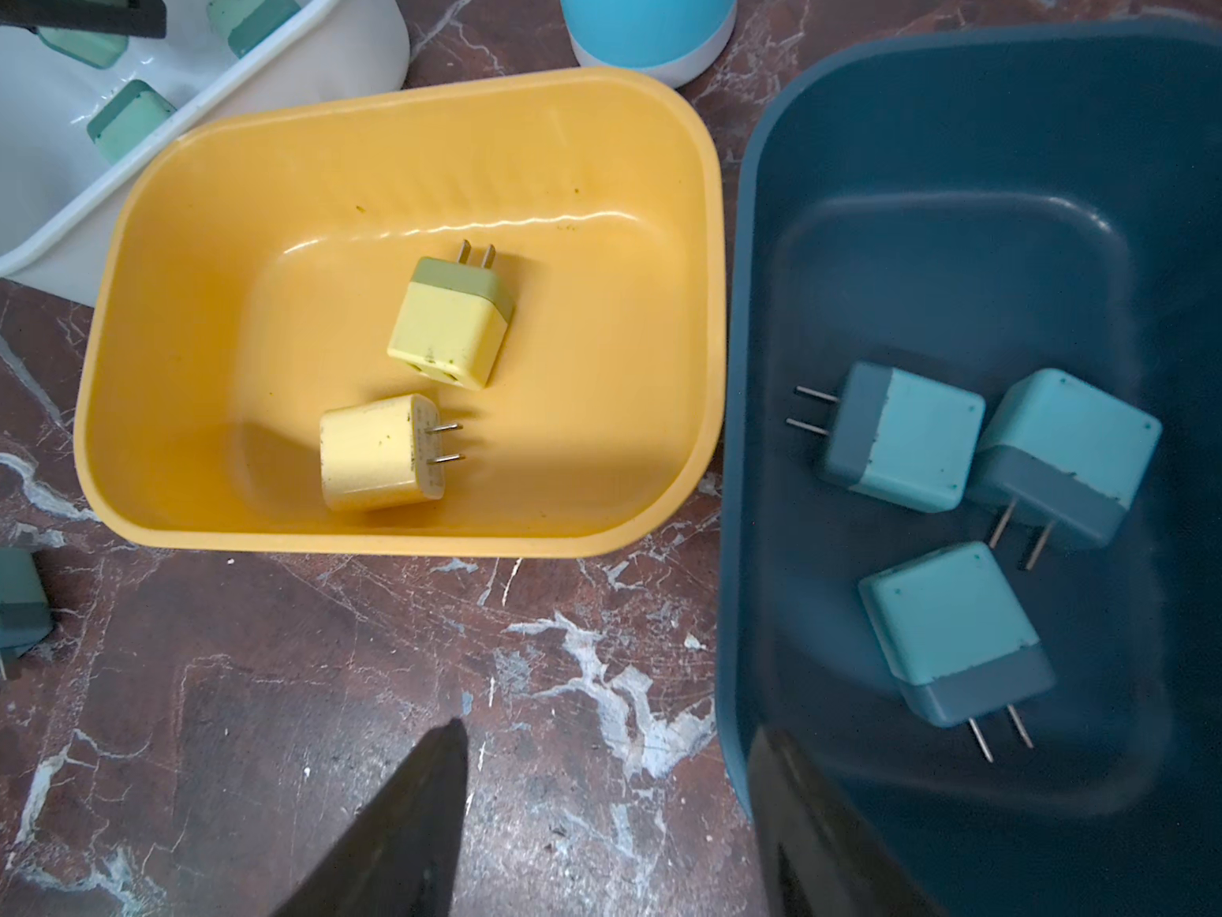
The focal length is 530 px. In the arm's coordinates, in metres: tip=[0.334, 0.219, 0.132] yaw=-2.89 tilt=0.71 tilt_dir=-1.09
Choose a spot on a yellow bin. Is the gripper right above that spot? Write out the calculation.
Yellow bin: at (398, 109)
Where the gripper would land: (664, 653)
Error right in the image ~ -0.095 m
Error up in the image ~ 0.193 m
Image right, in the arm's axes = (cos(yaw), sin(yaw)) = (cos(-2.89), sin(-2.89)) = (-0.969, -0.249)
Image up, in the arm's axes = (-sin(yaw), cos(yaw)) = (0.249, -0.969)
Move = error right * image right + error up * image up = -0.095 * (-0.969, -0.249) + 0.193 * (0.249, -0.969) = (0.140, -0.163) m
Goal = tip + move = (0.334, 0.219) + (0.140, -0.163) = (0.474, 0.056) m
Distance to move = sqrt(0.140**2 + (-0.163)**2) = 0.215 m
Lined up (within 0.02 m)? 0.215 >= 0.02, so no
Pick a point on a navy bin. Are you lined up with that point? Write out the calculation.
Navy bin: at (1012, 133)
Where the gripper would land: (664, 653)
Error right in the image ~ 0.133 m
Error up in the image ~ 0.179 m
Image right, in the arm's axes = (cos(yaw), sin(yaw)) = (cos(-2.89), sin(-2.89)) = (-0.969, -0.249)
Image up, in the arm's axes = (-sin(yaw), cos(yaw)) = (0.249, -0.969)
Move = error right * image right + error up * image up = 0.133 * (-0.969, -0.249) + 0.179 * (0.249, -0.969) = (-0.084, -0.207) m
Goal = tip + move = (0.334, 0.219) + (-0.084, -0.207) = (0.250, 0.012) m
Distance to move = sqrt((-0.084)**2 + (-0.207)**2) = 0.223 m
Lined up (within 0.02 m)? 0.223 >= 0.02, so no
